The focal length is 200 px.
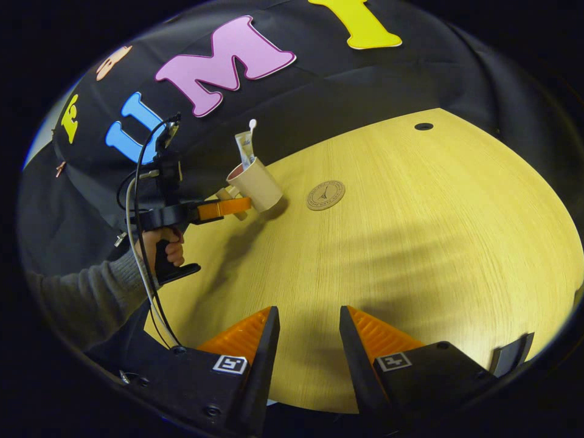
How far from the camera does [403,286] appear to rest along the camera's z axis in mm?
193

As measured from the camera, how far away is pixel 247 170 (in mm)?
331

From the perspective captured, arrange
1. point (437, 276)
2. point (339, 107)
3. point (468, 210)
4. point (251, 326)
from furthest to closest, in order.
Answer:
point (339, 107)
point (468, 210)
point (437, 276)
point (251, 326)

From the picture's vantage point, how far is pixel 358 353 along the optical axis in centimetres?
7.8

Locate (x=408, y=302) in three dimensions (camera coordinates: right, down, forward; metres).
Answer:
(0.133, 0.109, 0.176)

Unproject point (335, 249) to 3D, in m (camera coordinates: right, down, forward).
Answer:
(0.067, 0.053, 0.294)

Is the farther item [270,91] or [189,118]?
[189,118]

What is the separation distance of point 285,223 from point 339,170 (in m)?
0.193

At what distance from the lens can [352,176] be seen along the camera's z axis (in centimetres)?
40.1

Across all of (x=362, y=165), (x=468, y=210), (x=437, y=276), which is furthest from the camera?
(x=362, y=165)

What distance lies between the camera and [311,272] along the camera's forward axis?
289 mm

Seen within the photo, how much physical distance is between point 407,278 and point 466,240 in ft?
0.331

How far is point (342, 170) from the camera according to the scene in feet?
1.436

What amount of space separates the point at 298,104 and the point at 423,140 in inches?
14.54

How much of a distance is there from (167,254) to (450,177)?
0.486 metres

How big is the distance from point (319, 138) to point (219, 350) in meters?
0.668

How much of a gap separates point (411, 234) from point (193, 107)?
687 mm

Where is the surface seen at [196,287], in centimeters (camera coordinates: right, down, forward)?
(-24.8, 19.6, 43.1)

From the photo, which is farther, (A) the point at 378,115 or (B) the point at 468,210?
(A) the point at 378,115

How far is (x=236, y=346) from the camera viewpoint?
0.090m

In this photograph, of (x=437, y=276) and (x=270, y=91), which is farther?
(x=270, y=91)

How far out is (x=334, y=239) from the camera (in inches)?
12.12

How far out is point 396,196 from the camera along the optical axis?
29.5 centimetres
